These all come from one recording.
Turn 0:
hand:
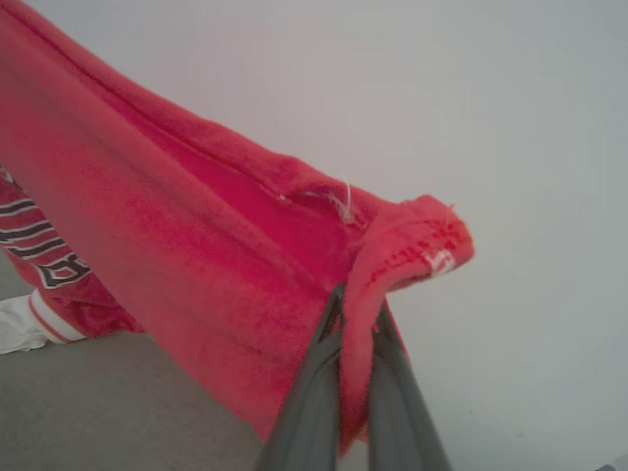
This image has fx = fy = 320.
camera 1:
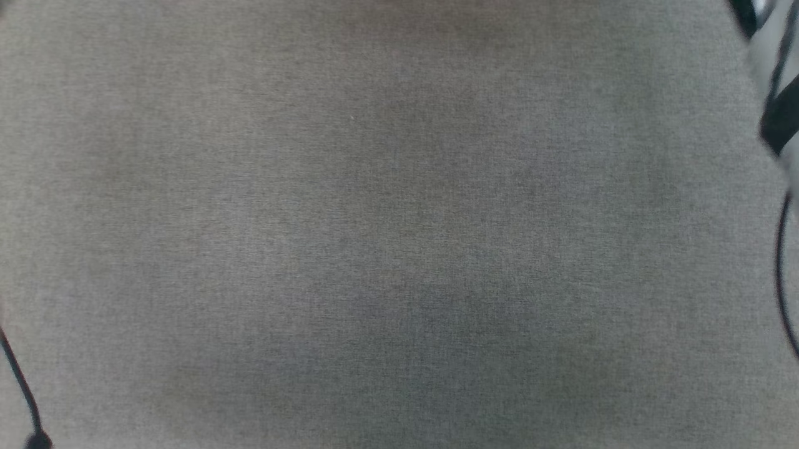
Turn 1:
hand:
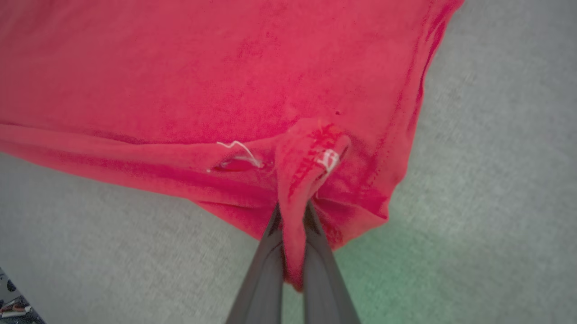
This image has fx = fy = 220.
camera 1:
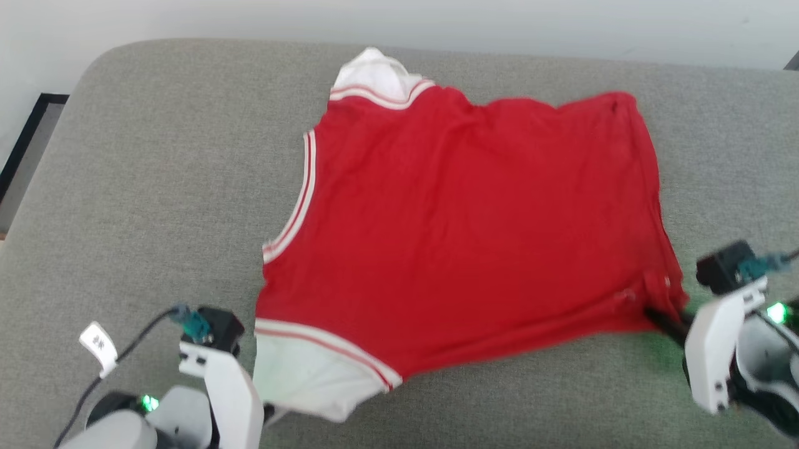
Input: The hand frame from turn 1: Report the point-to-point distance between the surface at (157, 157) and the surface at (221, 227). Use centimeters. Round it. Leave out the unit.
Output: 6
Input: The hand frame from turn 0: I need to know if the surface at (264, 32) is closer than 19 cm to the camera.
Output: No.
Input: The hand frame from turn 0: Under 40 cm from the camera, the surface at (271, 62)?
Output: Yes.
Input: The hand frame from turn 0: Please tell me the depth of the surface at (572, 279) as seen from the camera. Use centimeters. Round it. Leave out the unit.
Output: 27
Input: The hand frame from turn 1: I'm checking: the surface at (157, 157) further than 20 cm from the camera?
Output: No.
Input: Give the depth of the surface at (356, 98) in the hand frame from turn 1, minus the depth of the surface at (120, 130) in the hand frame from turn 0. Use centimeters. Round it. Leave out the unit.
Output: -4
